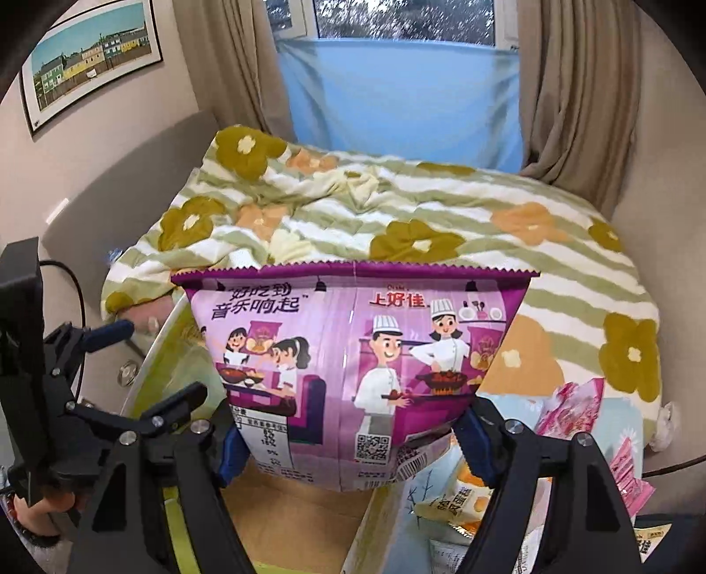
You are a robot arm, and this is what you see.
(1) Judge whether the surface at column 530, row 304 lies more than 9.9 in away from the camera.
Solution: yes
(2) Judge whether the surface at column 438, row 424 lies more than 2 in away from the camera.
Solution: yes
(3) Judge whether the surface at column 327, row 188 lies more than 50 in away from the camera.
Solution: no
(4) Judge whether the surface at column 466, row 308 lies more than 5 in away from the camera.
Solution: no
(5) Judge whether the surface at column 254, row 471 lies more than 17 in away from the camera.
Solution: no
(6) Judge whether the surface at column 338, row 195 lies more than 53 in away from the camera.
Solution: no
